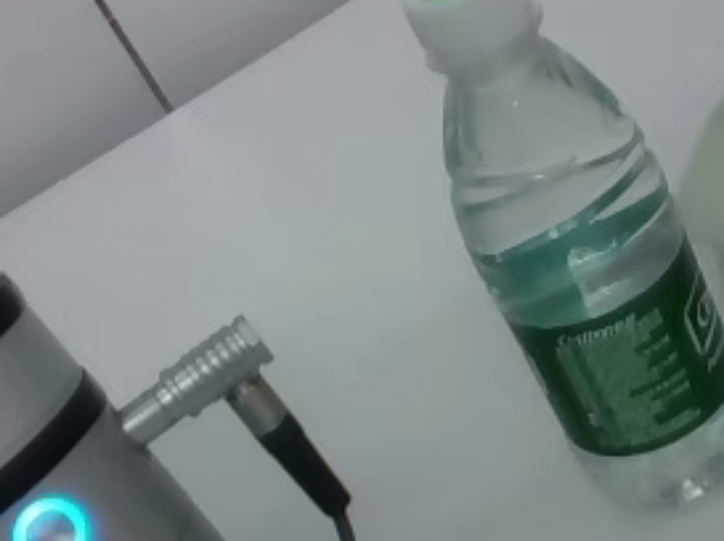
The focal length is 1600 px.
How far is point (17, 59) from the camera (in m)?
0.85
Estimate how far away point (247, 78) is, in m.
0.88
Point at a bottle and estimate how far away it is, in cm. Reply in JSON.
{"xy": [560, 189], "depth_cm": 43.5}
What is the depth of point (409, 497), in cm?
55.9
